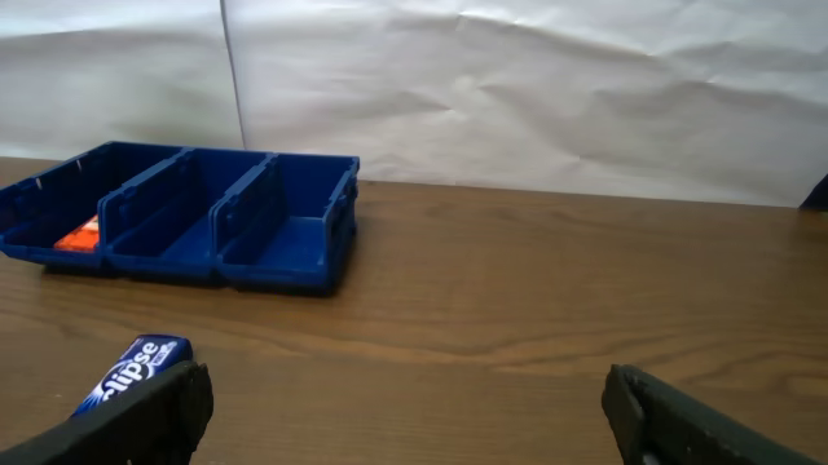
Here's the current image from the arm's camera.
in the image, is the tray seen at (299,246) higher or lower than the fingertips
higher
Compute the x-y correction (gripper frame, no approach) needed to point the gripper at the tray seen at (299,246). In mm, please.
127 mm left, 150 mm down
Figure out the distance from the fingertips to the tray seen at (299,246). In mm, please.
375 mm
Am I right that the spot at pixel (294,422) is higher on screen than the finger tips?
no
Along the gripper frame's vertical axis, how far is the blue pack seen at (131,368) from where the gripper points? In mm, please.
133 mm down
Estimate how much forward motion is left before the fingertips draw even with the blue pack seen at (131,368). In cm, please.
12.5 cm
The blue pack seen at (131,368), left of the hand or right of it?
left
